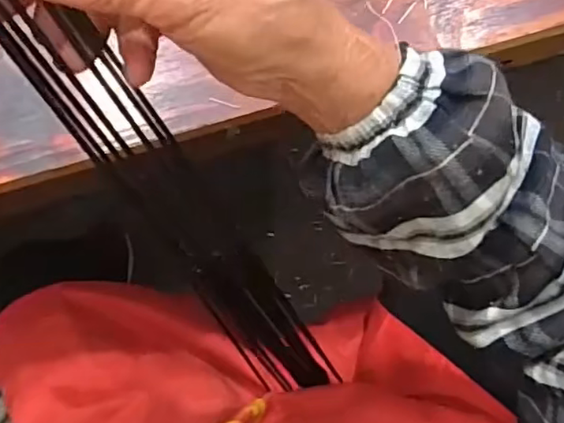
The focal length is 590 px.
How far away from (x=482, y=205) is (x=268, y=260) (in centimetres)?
48.8

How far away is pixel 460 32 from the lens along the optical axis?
0.372 m

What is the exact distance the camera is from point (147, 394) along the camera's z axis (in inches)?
21.83

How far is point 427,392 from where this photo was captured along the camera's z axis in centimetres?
50.7

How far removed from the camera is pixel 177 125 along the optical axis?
38.0 centimetres

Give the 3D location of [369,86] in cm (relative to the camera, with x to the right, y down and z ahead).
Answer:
(3.5, -5.0, 22.7)

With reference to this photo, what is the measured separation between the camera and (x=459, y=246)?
0.791ft

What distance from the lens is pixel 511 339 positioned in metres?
0.266

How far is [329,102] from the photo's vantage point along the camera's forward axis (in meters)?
0.233

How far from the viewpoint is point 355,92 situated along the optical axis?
0.748 feet

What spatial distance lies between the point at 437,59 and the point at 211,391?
428 mm

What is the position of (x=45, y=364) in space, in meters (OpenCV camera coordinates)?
(-0.199, 0.126, 0.575)

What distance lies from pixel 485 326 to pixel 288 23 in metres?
0.166

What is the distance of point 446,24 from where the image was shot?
0.375 m

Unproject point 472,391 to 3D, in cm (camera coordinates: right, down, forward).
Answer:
(15.2, 13.8, 47.6)

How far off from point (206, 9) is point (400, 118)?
0.288 ft

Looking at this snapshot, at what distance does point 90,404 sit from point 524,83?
3.695 feet
